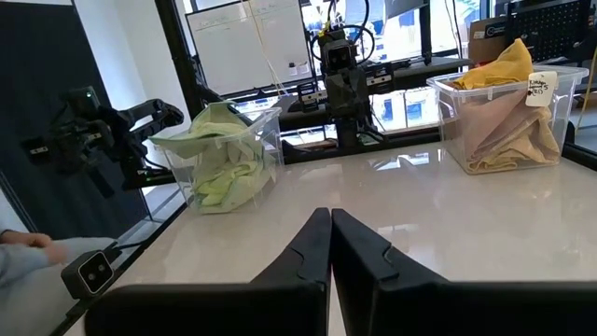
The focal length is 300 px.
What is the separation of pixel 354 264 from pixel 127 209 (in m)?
2.836

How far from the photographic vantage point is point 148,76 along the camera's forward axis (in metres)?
3.171

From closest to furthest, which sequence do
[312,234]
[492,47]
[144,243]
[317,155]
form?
1. [312,234]
2. [144,243]
3. [317,155]
4. [492,47]

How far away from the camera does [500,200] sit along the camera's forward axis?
1.428 ft

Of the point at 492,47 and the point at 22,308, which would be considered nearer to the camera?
the point at 22,308

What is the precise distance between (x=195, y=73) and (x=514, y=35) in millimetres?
2319

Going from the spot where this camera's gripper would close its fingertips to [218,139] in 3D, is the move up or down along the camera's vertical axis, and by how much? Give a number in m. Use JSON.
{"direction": "up", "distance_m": 0.067}

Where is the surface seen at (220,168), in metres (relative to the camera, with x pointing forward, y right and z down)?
(0.533, -0.146, -0.003)

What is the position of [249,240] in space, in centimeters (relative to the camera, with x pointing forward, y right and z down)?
(46.2, -8.3, 10.7)

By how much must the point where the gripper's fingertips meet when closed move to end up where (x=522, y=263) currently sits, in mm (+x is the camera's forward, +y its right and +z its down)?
(206, 219, 80)

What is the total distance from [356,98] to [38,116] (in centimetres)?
210.8

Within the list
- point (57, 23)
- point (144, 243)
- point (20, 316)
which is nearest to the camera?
point (20, 316)

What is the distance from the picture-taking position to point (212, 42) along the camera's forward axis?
258.5 centimetres

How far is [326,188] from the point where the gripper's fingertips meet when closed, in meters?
0.490

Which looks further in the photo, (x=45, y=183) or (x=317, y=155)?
(x=45, y=183)

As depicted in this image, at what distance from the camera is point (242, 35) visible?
2.532 meters

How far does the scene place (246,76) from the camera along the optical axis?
2.659 m

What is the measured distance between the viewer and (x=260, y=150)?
1.860ft

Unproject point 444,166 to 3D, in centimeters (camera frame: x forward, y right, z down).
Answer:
(58.9, 27.4, -0.6)

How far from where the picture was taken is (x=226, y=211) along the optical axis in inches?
22.24

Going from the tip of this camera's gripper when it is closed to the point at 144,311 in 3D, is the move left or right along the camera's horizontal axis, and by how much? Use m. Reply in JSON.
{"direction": "left", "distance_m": 0.029}

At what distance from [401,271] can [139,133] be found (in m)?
0.793

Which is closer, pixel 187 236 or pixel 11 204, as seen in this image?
pixel 187 236

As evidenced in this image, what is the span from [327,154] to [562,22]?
231.9cm

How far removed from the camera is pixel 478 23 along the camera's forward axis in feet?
7.188

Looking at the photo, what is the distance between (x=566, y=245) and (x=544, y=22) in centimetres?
242.4

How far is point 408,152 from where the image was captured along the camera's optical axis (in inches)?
27.72
